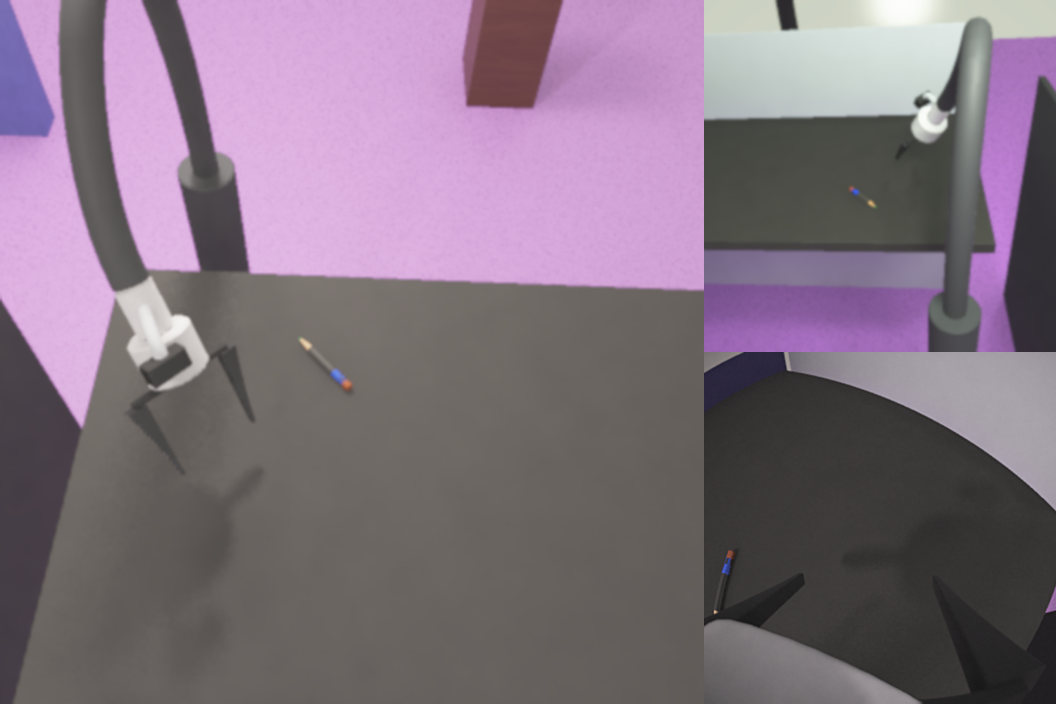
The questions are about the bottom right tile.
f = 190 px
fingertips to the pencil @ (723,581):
0.187 m
